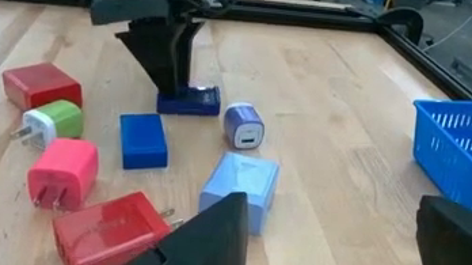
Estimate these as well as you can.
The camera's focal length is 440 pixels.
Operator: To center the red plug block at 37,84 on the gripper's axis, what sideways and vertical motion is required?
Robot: 23.0 cm to the left, 3.9 cm down
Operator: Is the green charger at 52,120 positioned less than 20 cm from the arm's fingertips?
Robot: nope
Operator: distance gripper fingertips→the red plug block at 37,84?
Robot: about 36.0 cm
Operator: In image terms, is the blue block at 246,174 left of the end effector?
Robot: yep
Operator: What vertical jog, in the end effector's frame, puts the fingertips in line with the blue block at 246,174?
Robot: 8.6 cm down
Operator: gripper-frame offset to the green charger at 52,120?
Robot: 19.4 cm to the left, 5.4 cm down, 22.3 cm forward
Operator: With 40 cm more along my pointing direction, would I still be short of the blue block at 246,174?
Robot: nope
